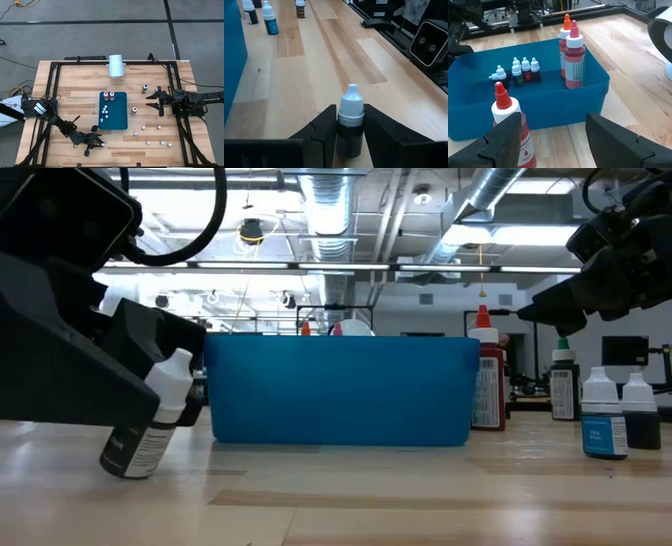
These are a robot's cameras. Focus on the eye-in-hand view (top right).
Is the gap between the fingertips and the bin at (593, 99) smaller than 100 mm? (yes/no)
No

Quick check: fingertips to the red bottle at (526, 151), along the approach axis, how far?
Something like 7.1 cm.

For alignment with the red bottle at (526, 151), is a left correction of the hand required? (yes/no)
Yes

